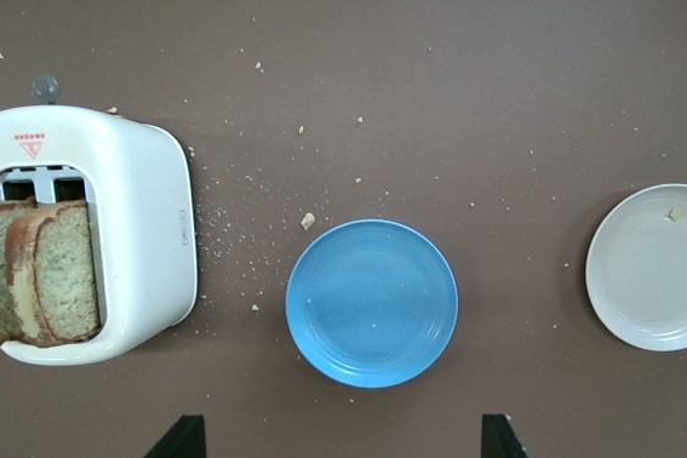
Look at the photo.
How far is the bread slice located at (51, 281) in front of your fingers, counting only the direction they point? Report lengths in metres. 0.180
Lining up with the bread slice located at (51, 281) — what's the left/right and up/down move for the gripper? Report lengths in metres. Count left and up as positive. [0.228, 0.021]
how far is the white toaster located at (51, 154) in front of gripper along the direction its pointing
Report lengths in metres. 0.227
Quick one: is the white toaster located at (51, 154) leftward of the tool tip? Yes or no? yes
